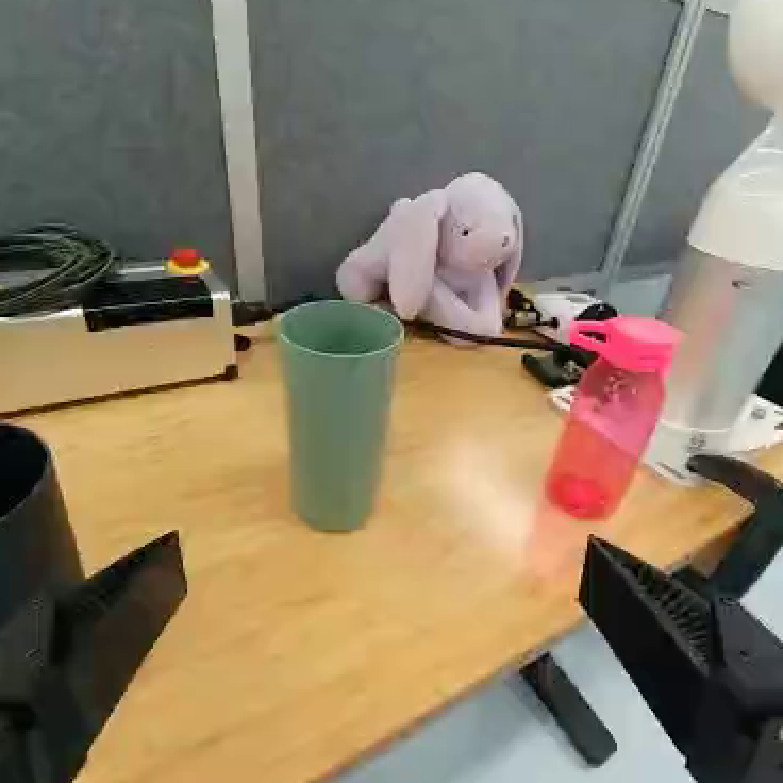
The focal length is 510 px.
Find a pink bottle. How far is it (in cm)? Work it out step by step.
Position in the image: (618, 398)
Edges: (594, 517), (629, 315)
Span in the image = sqrt((629 - 594)^2 + (517 - 315)^2) = 205 px
Real span ≈ 17.0 cm
Distance from the camera = focal length * real span / span in the image = 510 * 17.0 / 205 = 42.3 cm
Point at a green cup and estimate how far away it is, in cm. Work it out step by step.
Position in the image: (326, 486)
Edges: (340, 301), (340, 530)
Span in the image = 530 - 301 = 229 px
Real span ≈ 17.6 cm
Distance from the camera = focal length * real span / span in the image = 510 * 17.6 / 229 = 39.2 cm
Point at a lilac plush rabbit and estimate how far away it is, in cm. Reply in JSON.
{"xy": [443, 252], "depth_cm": 64.3}
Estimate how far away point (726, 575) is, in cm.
49.4
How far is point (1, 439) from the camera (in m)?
0.228
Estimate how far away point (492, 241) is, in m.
0.628
